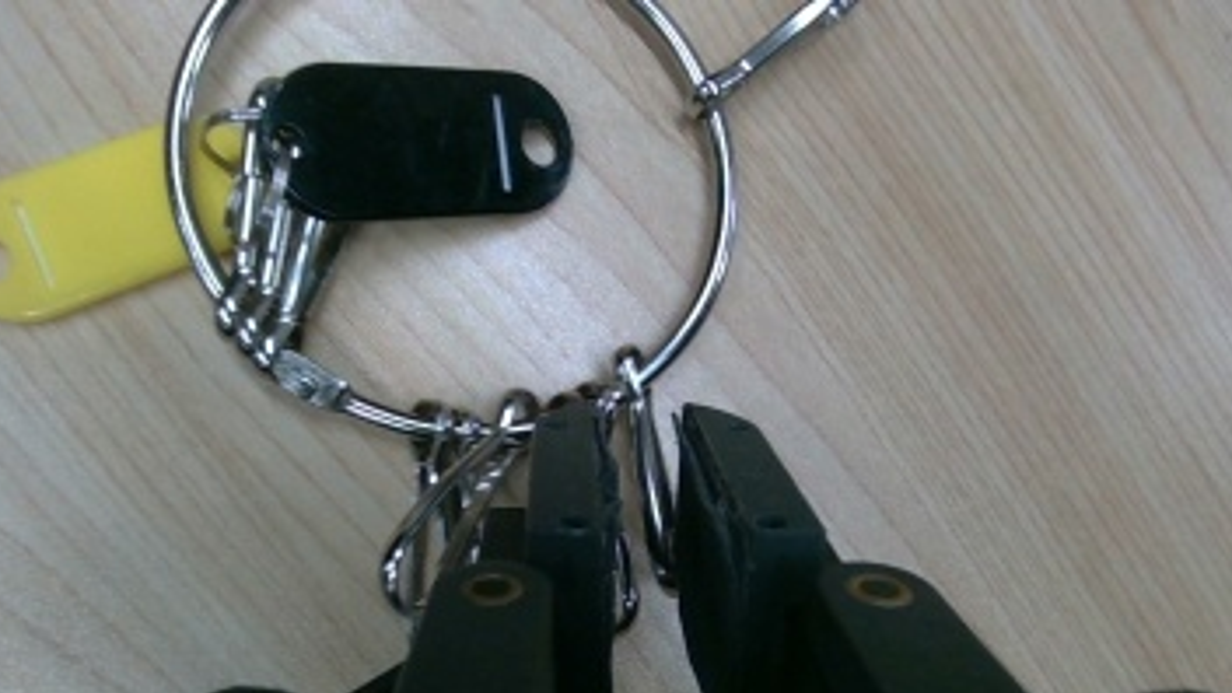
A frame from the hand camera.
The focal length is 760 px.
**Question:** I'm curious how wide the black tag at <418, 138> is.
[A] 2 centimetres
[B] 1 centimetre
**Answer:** [A] 2 centimetres

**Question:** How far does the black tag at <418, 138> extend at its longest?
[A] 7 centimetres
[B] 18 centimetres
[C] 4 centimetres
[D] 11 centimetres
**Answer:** [C] 4 centimetres

